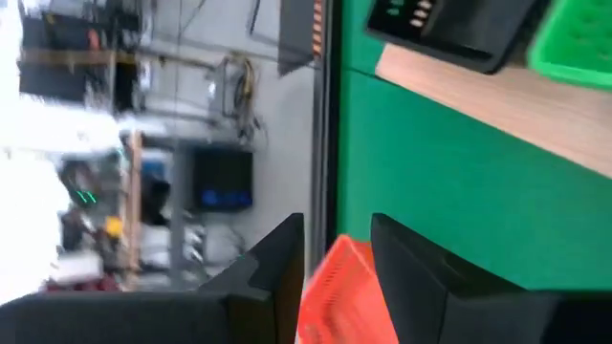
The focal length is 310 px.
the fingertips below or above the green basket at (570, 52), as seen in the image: below
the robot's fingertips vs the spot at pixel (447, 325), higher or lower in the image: higher
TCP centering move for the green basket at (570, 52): 11 cm right; 6 cm up
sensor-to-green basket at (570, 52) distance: 14 cm
